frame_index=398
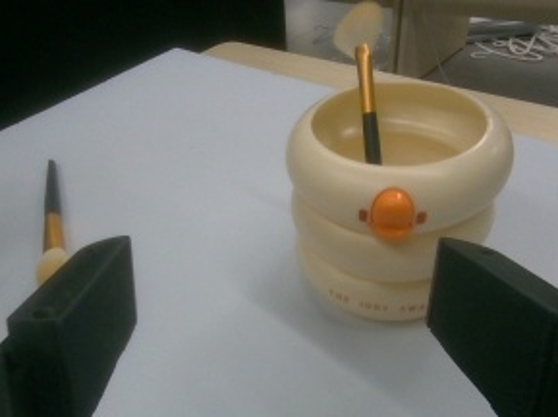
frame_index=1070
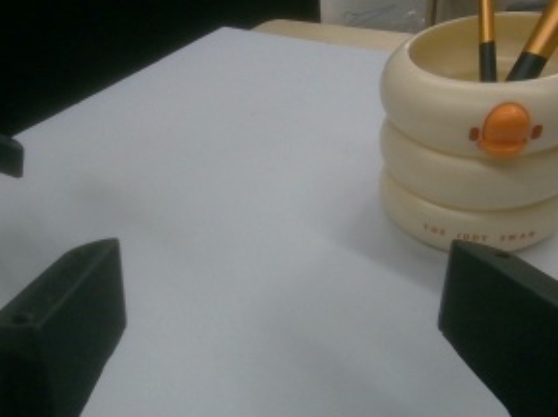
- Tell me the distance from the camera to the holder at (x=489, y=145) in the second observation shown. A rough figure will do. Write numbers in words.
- Seven inches
